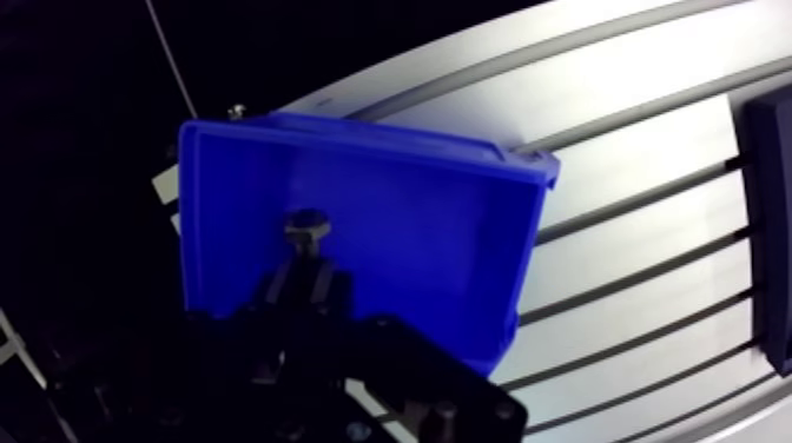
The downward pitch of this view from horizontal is 70 degrees.
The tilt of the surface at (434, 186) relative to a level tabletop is 1 degree.
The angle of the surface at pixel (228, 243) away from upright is 6 degrees.
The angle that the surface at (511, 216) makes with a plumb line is 25 degrees.
